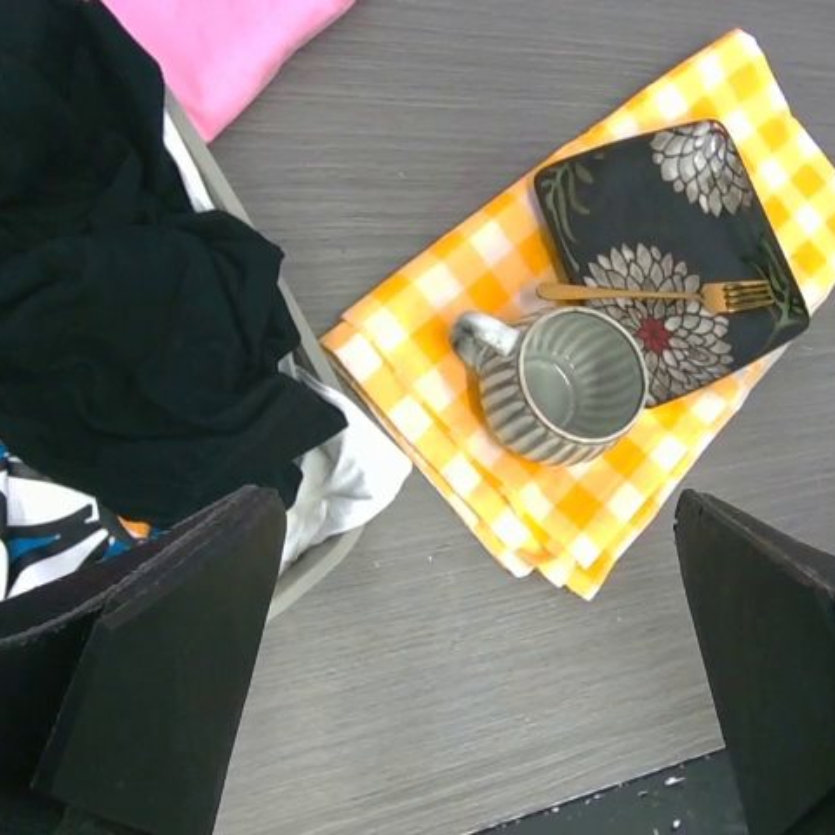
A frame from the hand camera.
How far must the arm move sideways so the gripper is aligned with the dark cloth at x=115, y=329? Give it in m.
0.184m to the left, more or less.
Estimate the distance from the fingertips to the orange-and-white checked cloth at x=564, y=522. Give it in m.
About 0.319m.
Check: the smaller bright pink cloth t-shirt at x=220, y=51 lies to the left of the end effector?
yes
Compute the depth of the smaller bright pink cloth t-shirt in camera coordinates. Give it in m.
Roughly 0.410m from the viewpoint.
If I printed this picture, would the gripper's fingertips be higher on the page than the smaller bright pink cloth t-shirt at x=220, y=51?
No.
